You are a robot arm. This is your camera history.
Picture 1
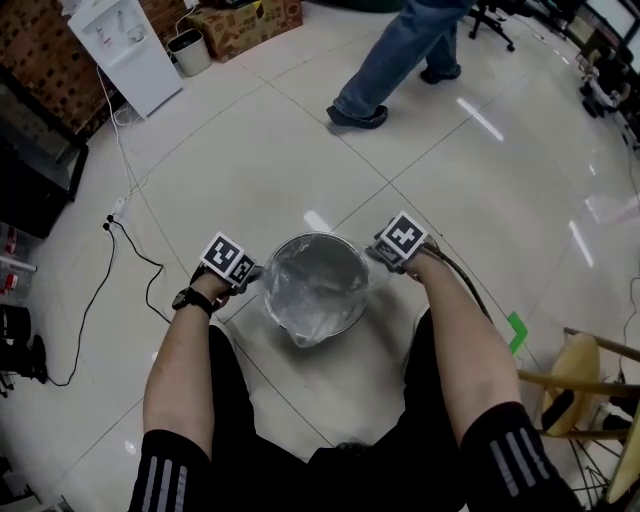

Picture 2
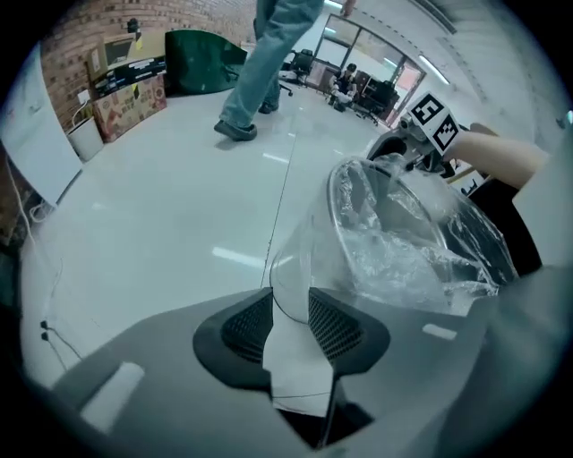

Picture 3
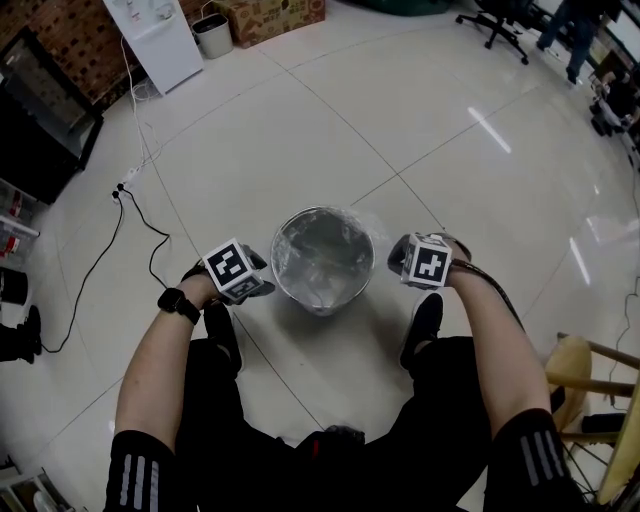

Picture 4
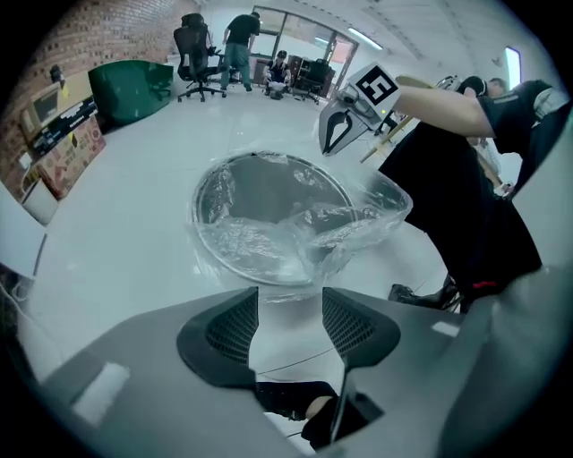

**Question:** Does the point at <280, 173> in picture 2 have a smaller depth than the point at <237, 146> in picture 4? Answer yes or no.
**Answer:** yes

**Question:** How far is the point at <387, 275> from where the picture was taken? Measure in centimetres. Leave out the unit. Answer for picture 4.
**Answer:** 53.0

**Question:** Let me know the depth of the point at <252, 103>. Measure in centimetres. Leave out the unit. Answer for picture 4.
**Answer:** 141.7

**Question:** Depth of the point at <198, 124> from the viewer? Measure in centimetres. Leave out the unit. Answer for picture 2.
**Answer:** 61.5

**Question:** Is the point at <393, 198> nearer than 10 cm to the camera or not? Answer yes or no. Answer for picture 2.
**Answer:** no

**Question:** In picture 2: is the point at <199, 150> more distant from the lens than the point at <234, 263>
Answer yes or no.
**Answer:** yes

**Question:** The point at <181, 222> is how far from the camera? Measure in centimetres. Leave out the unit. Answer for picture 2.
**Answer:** 34.3

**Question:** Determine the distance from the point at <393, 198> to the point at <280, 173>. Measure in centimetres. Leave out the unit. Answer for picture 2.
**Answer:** 45.2

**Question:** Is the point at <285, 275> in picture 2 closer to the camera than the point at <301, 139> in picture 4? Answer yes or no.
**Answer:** yes

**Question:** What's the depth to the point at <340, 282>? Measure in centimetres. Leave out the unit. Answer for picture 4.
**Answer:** 45.9

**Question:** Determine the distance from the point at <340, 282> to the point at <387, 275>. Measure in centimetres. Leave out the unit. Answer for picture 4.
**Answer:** 28.2

